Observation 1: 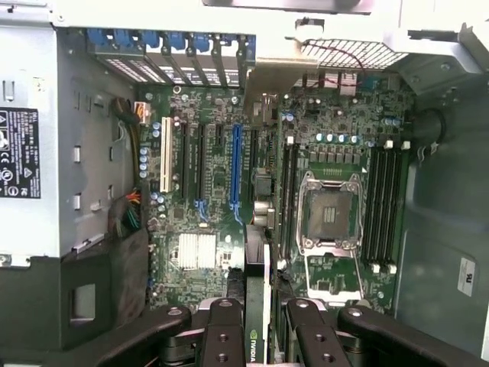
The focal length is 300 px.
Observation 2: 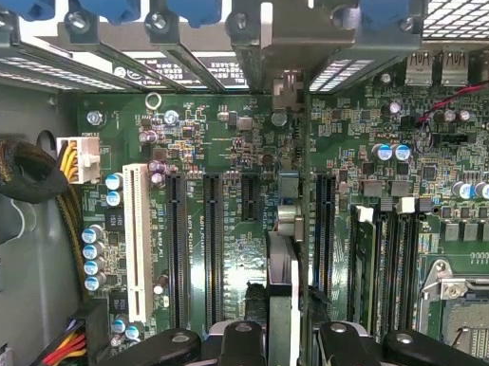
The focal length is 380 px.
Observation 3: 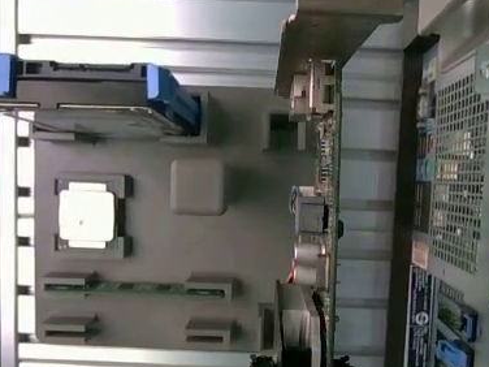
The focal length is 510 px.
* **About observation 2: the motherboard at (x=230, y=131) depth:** 0.20 m
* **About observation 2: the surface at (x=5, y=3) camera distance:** 0.09 m
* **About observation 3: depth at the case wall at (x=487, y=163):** 0.26 m
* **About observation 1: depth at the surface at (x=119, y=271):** 0.27 m
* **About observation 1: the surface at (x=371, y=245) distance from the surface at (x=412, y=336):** 0.30 m
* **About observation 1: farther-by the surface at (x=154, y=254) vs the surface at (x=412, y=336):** 0.29 m
